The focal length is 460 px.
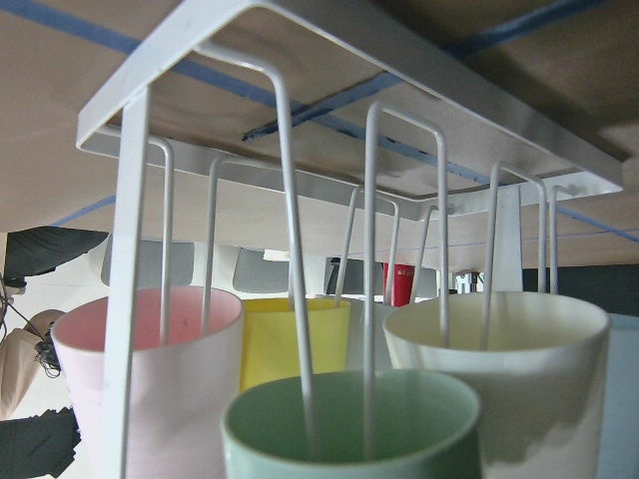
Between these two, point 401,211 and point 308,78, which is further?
point 401,211

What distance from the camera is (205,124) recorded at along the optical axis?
0.196 m

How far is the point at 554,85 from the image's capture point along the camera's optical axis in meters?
0.156

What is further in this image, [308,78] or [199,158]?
[199,158]

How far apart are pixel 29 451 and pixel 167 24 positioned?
3.688ft

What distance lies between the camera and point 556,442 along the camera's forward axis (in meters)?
0.140

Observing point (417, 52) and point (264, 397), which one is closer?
point (417, 52)

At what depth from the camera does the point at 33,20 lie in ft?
0.406

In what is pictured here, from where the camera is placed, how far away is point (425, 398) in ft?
0.484

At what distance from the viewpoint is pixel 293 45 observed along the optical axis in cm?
13.5

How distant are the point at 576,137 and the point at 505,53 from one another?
0.085 meters

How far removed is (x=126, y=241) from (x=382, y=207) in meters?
0.197

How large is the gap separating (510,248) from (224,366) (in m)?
0.187

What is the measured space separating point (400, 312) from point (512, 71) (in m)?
0.099

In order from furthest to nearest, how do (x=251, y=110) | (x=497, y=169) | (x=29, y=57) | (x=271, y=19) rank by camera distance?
(x=497, y=169) → (x=251, y=110) → (x=29, y=57) → (x=271, y=19)

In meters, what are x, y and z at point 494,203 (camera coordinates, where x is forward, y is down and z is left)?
(0.202, -0.017, -0.076)

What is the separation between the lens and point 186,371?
0.561ft

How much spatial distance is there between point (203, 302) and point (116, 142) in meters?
0.077

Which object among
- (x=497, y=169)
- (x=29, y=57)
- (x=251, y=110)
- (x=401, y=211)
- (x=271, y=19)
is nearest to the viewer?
(x=271, y=19)

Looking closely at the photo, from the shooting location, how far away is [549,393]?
13.7 centimetres

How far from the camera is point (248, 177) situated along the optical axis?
0.239 m

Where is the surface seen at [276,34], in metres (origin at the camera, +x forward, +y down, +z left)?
(0.129, -0.058, 0.012)

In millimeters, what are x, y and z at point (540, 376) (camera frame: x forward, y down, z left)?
(136, 39, -65)
